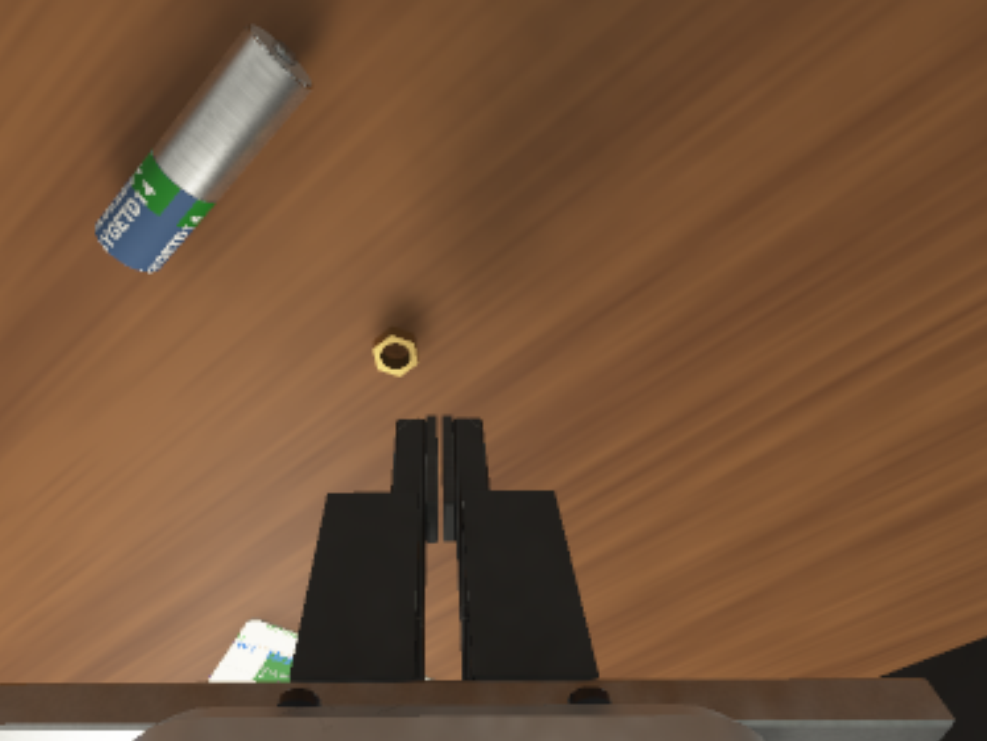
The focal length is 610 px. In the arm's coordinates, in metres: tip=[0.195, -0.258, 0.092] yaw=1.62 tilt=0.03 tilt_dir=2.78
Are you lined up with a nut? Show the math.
Nut: at (389, 362)
Where the gripper would land: (437, 382)
Error right in the picture: about -0.012 m
Error up in the picture: about 0.008 m
Picture right, in the arm's axes = (cos(yaw), sin(yaw)) = (cos(1.62), sin(1.62)) = (-0.049, 0.999)
Picture up, in the arm's axes = (-sin(yaw), cos(yaw)) = (-0.999, -0.049)
Move = error right * picture right + error up * picture up = -0.012 * (-0.049, 0.999) + 0.008 * (-0.999, -0.049) = (-0.007, -0.012) m
Target = tip + move = (0.195, -0.258) + (-0.007, -0.012) = (0.188, -0.270) m
Length of the move = sqrt((-0.007)^2 + (-0.012)^2) = 0.014 m
Lined up (within 0.02 m)? 0.014 < 0.02, so yes
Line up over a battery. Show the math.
Battery: at (204, 151)
Where the gripper would land: (437, 382)
Error right in the picture: about -0.041 m
Error up in the picture: about 0.058 m
Picture right, in the arm's axes = (cos(yaw), sin(yaw)) = (cos(1.62), sin(1.62)) = (-0.049, 0.999)
Picture up, in the arm's axes = (-sin(yaw), cos(yaw)) = (-0.999, -0.049)
Move = error right * picture right + error up * picture up = -0.041 * (-0.049, 0.999) + 0.058 * (-0.999, -0.049) = (-0.056, -0.044) m
Target = tip + move = (0.195, -0.258) + (-0.056, -0.044) = (0.139, -0.302) m
Length of the move = sqrt((-0.056)^2 + (-0.044)^2) = 0.071 m
Lined up already (within 0.02 m)? 0.071 >= 0.02, so no
